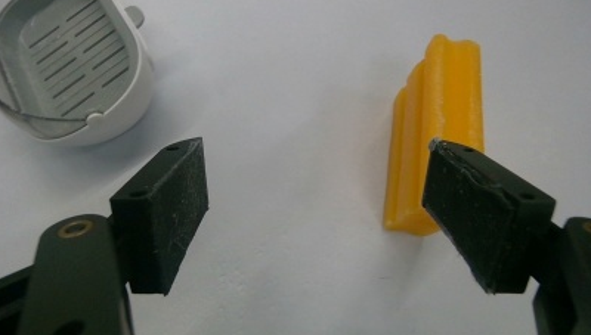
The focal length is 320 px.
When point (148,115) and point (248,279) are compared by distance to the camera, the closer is point (248,279).
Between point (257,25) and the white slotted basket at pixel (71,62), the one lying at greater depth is point (257,25).
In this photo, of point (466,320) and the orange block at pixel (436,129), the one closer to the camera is the orange block at pixel (436,129).
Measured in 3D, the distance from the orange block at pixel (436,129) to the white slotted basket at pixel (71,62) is 23.5 cm.
